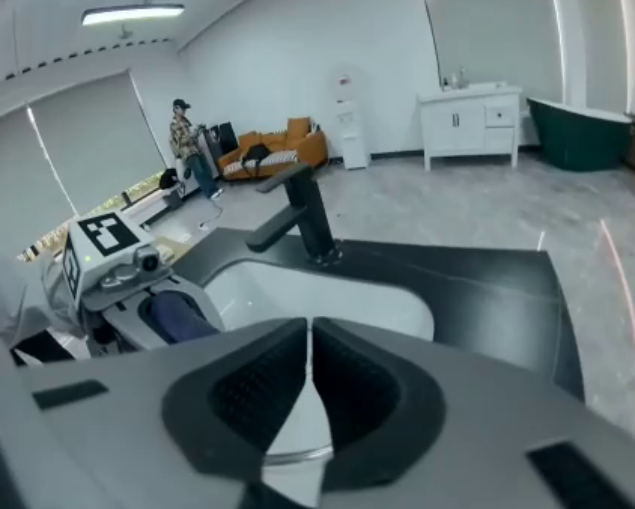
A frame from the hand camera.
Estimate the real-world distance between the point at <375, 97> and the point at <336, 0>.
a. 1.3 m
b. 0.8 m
a
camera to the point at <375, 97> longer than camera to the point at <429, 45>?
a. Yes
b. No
a
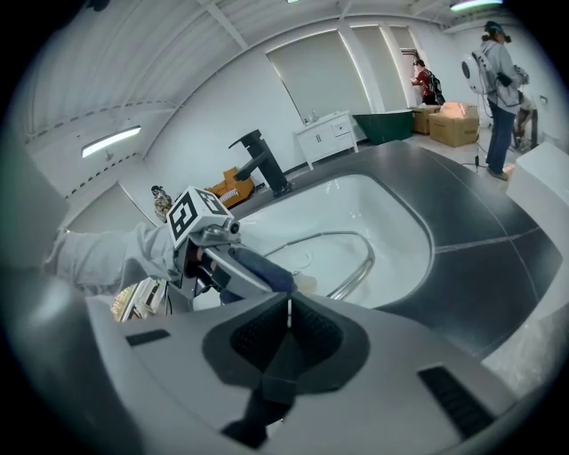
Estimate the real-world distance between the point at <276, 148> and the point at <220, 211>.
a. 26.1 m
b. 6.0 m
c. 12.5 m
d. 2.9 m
d
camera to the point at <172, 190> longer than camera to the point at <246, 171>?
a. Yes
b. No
a
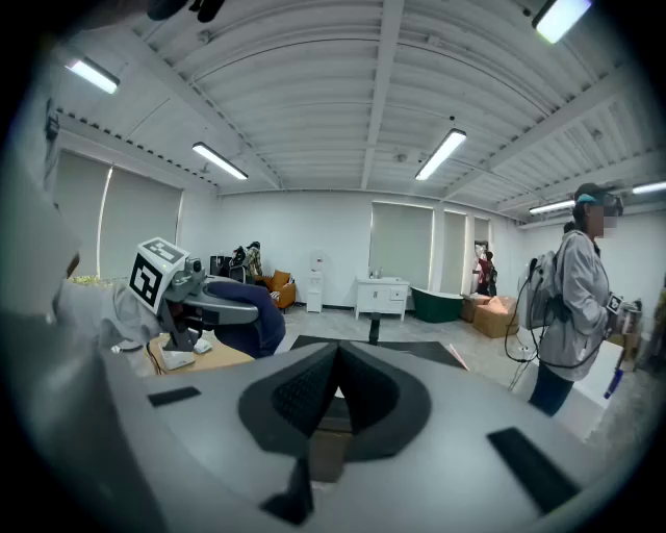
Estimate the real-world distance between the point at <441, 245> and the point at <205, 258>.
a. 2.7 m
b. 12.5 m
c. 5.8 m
c
